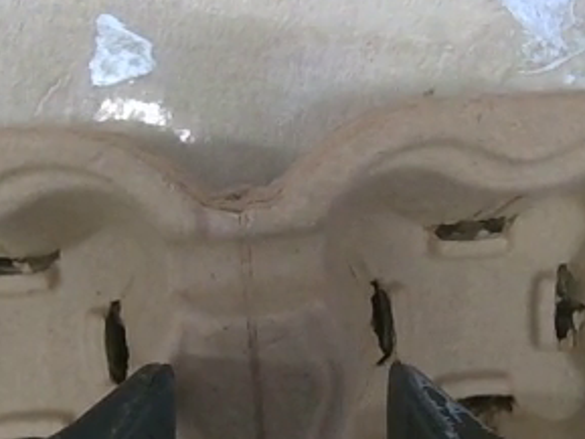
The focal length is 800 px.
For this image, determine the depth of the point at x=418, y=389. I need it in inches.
4.9 in.
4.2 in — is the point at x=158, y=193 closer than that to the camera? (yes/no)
No.
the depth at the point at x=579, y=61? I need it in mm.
216 mm.
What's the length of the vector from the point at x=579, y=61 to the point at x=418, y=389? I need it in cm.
12.8 cm.
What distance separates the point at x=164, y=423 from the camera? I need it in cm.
13.2 cm.
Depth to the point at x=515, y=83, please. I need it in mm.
215 mm.
